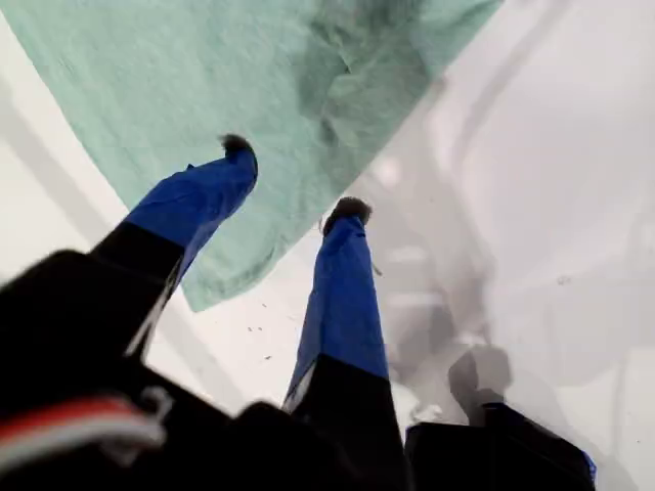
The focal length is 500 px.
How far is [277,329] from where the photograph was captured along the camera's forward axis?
357 millimetres

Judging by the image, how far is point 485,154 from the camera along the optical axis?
9.29 inches

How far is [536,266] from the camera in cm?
24.9

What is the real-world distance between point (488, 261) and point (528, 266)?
0.019 metres

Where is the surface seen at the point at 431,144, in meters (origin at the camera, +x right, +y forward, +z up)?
(0.053, 0.246, 0.049)

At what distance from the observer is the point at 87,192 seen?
1.162 ft

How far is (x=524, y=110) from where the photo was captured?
0.220 meters

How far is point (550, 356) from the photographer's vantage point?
0.876 ft

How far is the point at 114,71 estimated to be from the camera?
0.300 m

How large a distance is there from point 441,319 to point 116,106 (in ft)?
0.771

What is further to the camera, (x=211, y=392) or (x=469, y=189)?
(x=211, y=392)

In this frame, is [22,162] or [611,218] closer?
[611,218]

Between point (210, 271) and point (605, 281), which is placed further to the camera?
point (210, 271)

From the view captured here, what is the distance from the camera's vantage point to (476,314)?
0.278 meters

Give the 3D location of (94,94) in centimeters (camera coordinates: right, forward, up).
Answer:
(-14.1, 31.2, 9.3)

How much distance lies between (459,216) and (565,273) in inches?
2.24

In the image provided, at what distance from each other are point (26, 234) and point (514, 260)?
13.87 inches

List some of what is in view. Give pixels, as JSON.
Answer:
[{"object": "tshirt", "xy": [205, 71]}]
